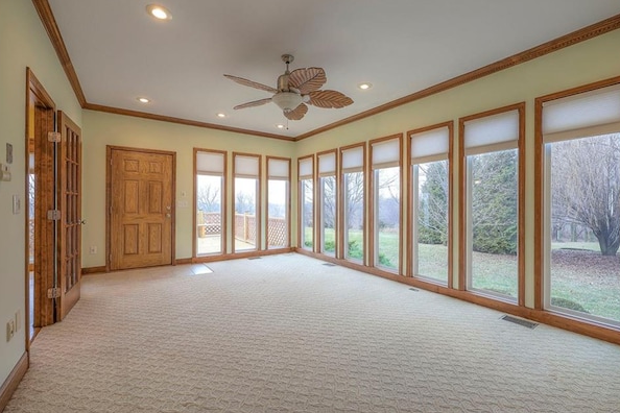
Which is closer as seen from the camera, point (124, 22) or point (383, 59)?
point (124, 22)

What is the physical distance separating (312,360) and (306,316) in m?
0.87

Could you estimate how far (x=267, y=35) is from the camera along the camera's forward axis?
9.25 ft

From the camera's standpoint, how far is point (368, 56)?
10.6 feet

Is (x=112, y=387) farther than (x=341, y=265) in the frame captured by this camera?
No

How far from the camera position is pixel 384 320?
10.1ft

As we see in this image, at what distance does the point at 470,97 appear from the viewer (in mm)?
3675

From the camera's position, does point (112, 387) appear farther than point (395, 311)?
No

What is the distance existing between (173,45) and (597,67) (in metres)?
3.98

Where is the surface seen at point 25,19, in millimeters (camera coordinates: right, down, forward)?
(-2021, -1333, 2164)

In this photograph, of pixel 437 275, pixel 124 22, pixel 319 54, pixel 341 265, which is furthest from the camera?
pixel 341 265

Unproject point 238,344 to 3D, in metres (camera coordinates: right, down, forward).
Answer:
(-0.60, 1.17, 2.58)

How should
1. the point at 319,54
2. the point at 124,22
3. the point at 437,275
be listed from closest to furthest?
the point at 124,22 → the point at 319,54 → the point at 437,275

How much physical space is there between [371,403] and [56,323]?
3067 mm

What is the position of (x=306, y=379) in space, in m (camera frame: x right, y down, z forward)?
(-0.02, 1.18, 2.08)

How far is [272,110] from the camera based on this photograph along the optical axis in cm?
501

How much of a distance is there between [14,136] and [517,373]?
3.80 m

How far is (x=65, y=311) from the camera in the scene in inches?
125

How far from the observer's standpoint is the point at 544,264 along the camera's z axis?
306cm

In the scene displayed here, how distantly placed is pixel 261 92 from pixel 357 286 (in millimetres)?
3080

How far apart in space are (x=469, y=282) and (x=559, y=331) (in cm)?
101

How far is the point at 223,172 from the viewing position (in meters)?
6.20

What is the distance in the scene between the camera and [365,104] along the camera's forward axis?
189 inches
